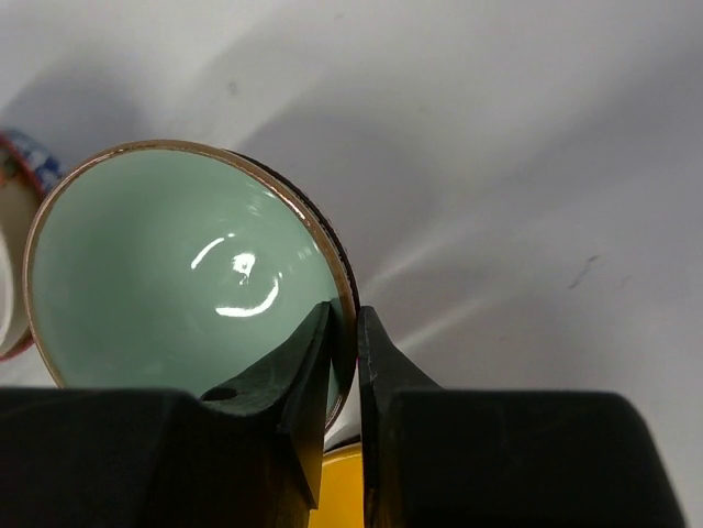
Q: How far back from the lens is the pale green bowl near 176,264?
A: 16.7 centimeters
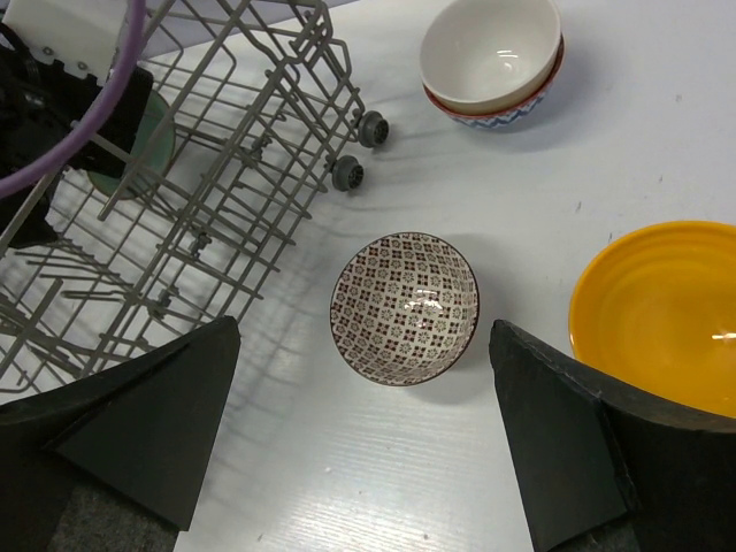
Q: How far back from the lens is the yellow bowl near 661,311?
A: 29.1 centimeters
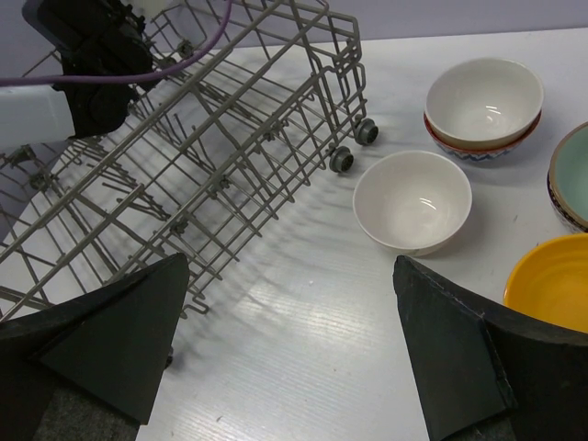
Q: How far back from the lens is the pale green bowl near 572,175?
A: 32.8 centimeters
